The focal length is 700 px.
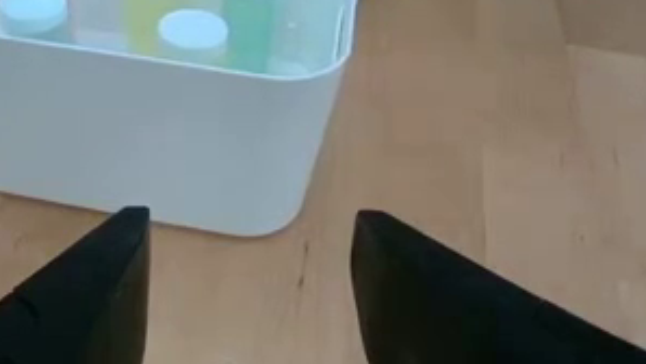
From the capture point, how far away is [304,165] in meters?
0.251

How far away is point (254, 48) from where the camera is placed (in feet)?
1.023

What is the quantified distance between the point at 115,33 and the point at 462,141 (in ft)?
0.582

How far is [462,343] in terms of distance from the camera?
75 millimetres

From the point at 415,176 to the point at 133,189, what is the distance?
4.81 inches

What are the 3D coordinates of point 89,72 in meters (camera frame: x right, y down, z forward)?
(-0.075, -0.035, 0.216)

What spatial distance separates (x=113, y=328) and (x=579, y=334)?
0.048m

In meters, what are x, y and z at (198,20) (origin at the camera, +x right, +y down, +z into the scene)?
(-0.048, -0.062, 0.262)

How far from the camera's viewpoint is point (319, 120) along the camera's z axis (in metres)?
0.236

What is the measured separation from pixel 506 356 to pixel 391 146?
258 mm

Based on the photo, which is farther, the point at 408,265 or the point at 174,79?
the point at 174,79

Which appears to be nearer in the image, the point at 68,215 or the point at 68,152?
the point at 68,152

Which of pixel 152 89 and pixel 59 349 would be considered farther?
pixel 152 89

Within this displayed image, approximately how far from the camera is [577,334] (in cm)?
7.3

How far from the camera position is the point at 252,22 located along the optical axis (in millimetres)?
302

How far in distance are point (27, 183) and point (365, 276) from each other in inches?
7.75

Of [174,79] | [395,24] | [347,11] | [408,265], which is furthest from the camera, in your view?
[395,24]

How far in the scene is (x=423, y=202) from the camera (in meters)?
0.301

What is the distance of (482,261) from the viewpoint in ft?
0.929

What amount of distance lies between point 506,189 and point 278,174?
0.114m

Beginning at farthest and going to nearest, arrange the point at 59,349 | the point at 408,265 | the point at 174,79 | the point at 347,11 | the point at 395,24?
the point at 395,24 > the point at 347,11 > the point at 174,79 > the point at 408,265 > the point at 59,349

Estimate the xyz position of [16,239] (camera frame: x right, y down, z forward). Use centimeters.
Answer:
(-11.5, 2.2, 25.1)

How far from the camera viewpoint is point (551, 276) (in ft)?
0.930
